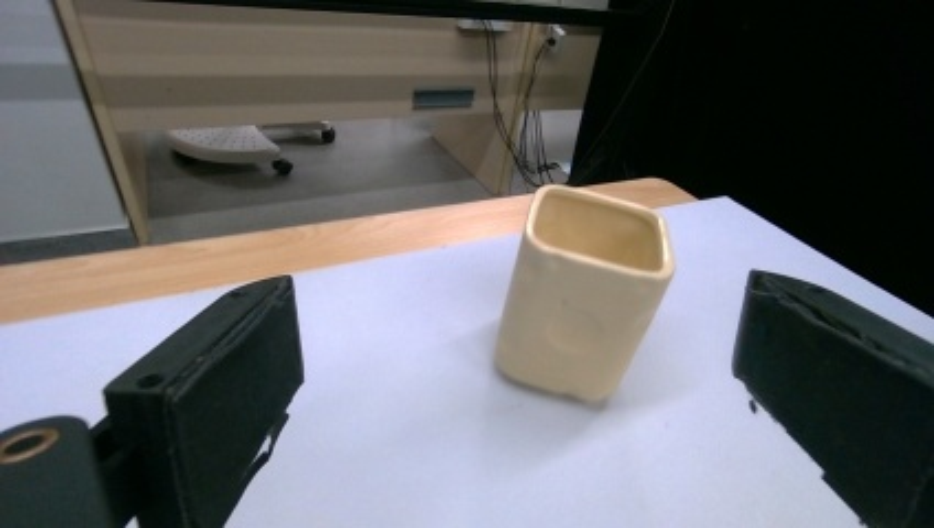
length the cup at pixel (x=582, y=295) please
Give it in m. That's around 0.128 m.
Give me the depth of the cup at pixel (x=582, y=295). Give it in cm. Maybe 25.4 cm.
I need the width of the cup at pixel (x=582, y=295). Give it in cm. Maybe 8.1 cm.
